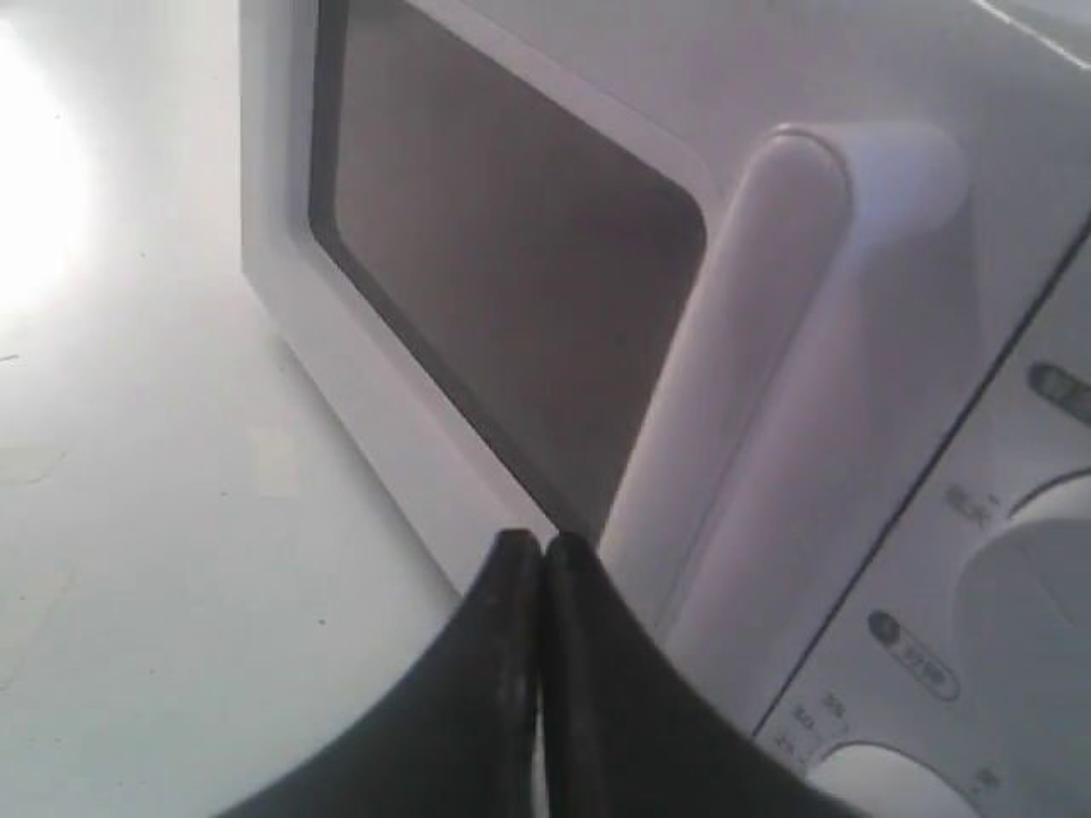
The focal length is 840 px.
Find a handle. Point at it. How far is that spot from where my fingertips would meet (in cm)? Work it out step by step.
Where the fingertips would meet: pixel (539, 597), depth ≈ 12.0 cm
Handle: pixel (767, 341), depth ≈ 13.1 cm
Forward = object depth - fingertip depth = 13.1 - 12.0 = 1.1 cm
Right of the fingertips ≈ 3.6 cm
Down from the fingertips ≈ -3.7 cm
Distance = √(forward² + right² + down²) = √(1.1² + 3.6² + (-3.7)²) = 5.3 cm
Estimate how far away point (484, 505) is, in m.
0.283
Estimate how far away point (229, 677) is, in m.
0.281
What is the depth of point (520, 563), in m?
0.104
